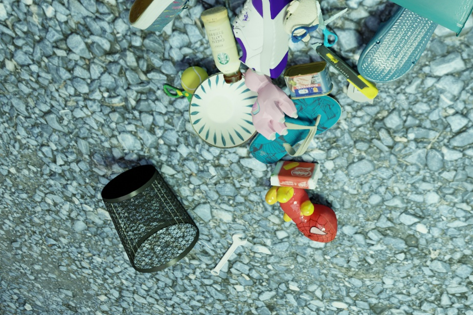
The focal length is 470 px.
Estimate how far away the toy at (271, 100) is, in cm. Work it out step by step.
Edges: (260, 73), (273, 139)
Physical size across the line of sight ~ 15.1 cm
Size in the image = sqrt((273 - 260)**2 + (139 - 73)**2) = 67 px
Depth = focal length * physical size / size in the image = 470 * 15.1 / 67 = 105.9 cm
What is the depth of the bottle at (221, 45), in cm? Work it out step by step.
Edges: (212, 8), (234, 82)
Physical size across the line of sight ~ 16.8 cm
Size in the image = sqrt((234 - 212)**2 + (82 - 8)**2) = 77 px
Depth = focal length * physical size / size in the image = 470 * 16.8 / 77 = 102.5 cm
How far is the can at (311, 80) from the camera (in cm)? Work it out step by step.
Edges: (285, 83), (330, 76)
Physical size across the line of sight ~ 9.8 cm
Size in the image = sqrt((330 - 285)**2 + (83 - 76)**2) = 46 px
Depth = focal length * physical size / size in the image = 470 * 9.8 / 46 = 100.1 cm
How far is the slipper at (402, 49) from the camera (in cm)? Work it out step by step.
Edges: (420, 15), (370, 80)
Physical size across the line of sight ~ 15.9 cm
Size in the image = sqrt((420 - 370)**2 + (80 - 15)**2) = 82 px
Depth = focal length * physical size / size in the image = 470 * 15.9 / 82 = 91.1 cm
